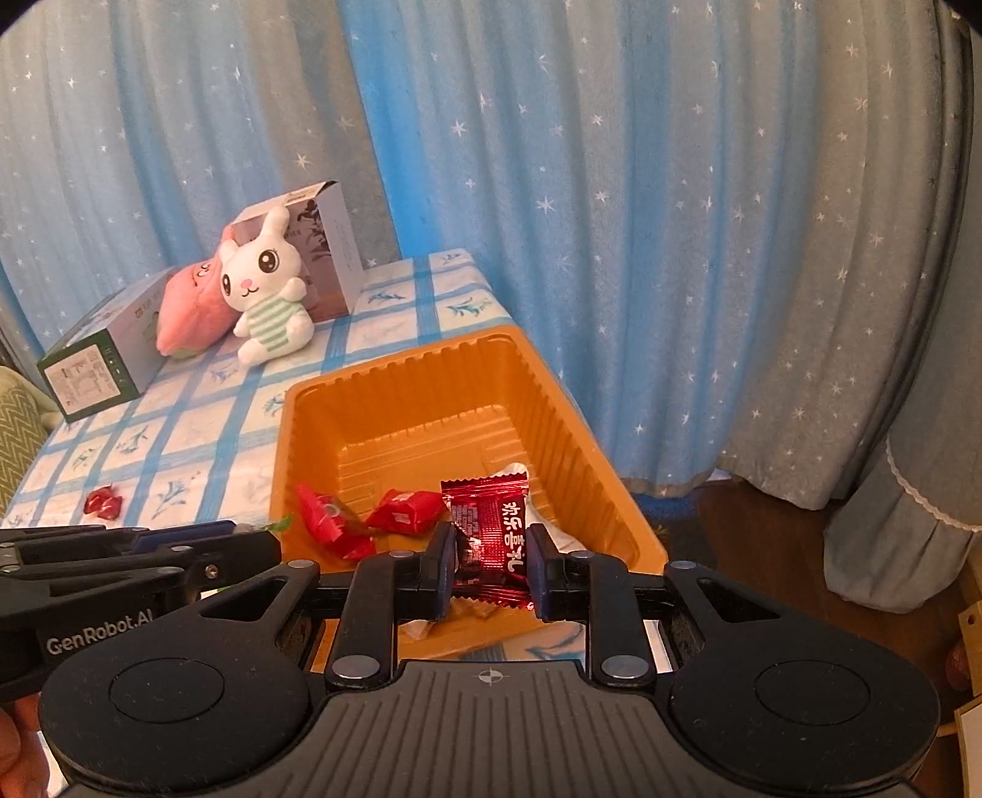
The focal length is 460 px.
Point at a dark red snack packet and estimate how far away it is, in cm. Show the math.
Pixel: (404, 514)
Opposite edges: (403, 534), (405, 492)
Span in the image = sqrt((405 - 403)^2 + (534 - 492)^2) = 42 px
Actual span ≈ 3.1 cm
Distance = focal length * actual span / span in the image = 460 * 3.1 / 42 = 34.0 cm
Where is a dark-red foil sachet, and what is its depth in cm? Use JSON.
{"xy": [489, 505], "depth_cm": 15.4}
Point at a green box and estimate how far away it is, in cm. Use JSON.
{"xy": [107, 358], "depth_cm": 52.3}
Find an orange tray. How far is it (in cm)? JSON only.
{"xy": [468, 406], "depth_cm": 43.1}
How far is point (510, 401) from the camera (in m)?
0.413
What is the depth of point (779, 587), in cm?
97.7
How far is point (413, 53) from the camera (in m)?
0.576
